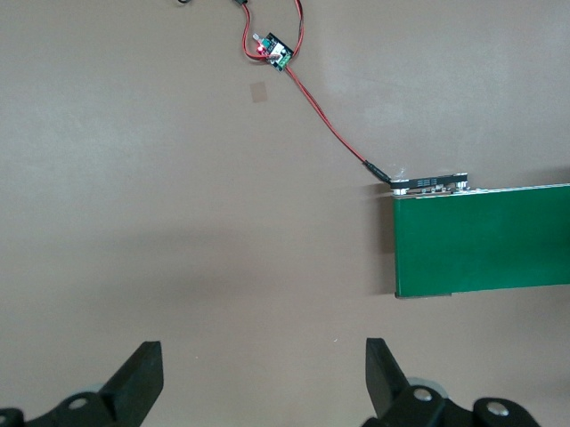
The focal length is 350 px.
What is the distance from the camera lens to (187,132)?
0.552 metres

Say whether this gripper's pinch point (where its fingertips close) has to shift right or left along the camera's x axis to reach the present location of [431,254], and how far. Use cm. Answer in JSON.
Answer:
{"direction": "right", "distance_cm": 22.1}

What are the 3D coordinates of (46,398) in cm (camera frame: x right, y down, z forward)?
(-44.9, 33.7, 63.8)

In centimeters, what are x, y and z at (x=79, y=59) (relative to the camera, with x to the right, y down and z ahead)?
(-32.7, -24.9, 53.7)

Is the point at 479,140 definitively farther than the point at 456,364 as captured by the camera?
No

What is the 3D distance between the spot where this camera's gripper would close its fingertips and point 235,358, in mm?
498

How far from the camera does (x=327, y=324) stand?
23.66 inches

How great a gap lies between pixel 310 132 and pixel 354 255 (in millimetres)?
217

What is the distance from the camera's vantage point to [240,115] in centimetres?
54.6

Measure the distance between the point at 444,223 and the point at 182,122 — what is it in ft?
1.413

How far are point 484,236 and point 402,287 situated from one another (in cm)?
13.9

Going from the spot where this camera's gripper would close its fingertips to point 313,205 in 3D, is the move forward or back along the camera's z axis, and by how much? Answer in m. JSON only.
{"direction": "forward", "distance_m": 0.403}

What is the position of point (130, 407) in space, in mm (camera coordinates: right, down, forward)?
(-55, 67, 119)

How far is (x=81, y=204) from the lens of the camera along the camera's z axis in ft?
1.888

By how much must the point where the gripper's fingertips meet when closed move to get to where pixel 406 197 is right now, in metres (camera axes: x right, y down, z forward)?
(0.181, -0.091, 0.331)

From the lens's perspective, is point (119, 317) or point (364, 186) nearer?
point (364, 186)

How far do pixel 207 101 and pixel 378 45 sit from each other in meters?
0.277

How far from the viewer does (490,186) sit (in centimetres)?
55.5

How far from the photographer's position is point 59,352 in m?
0.622

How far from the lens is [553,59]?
1.712 ft

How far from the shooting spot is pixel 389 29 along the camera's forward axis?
521 mm

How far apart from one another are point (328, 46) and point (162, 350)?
1.921ft

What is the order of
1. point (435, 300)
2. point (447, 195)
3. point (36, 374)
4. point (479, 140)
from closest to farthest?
1. point (447, 195)
2. point (479, 140)
3. point (435, 300)
4. point (36, 374)

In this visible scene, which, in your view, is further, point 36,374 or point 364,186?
point 36,374

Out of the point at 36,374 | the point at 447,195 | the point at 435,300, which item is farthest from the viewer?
the point at 36,374

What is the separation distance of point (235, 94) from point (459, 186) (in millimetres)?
371

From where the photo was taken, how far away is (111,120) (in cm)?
55.2
